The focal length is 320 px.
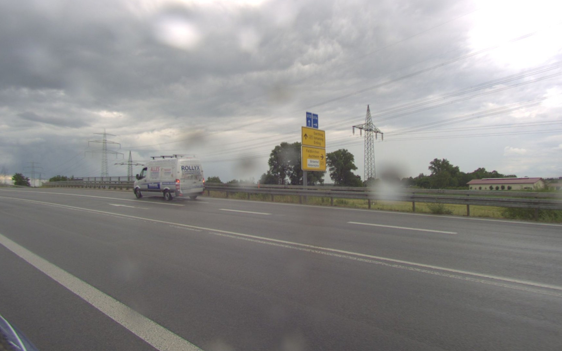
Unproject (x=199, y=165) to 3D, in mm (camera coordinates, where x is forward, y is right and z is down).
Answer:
(17540, -4463, -511)

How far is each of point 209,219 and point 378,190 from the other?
7.68 m

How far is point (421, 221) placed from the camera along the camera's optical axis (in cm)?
1037

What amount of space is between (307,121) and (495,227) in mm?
11882

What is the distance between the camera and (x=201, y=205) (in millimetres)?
16521

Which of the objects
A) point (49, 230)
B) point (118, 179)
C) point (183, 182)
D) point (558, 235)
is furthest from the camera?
point (118, 179)

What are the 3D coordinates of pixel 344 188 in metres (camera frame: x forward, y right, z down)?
(15.68, 3.08, 0.59)

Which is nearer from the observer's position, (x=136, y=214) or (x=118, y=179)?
(x=136, y=214)

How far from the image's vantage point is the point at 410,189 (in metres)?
13.7

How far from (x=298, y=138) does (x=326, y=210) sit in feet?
20.9

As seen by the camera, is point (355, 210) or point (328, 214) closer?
point (328, 214)

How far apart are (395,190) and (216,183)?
31.6ft

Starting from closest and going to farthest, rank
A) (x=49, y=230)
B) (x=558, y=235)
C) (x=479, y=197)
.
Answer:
(x=558, y=235) < (x=49, y=230) < (x=479, y=197)

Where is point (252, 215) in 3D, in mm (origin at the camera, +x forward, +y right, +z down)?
(12340, -1117, 1504)

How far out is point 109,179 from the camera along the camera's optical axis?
1387 inches

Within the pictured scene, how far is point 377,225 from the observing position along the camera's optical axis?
9684mm

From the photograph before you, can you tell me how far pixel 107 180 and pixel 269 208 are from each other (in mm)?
28150

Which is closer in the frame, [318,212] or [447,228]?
[447,228]

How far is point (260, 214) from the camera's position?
40.2 feet

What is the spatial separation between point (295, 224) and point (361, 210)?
493 cm

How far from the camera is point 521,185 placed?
36.2 meters

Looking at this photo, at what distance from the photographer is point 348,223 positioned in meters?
10.1

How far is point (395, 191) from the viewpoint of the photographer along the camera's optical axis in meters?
14.1
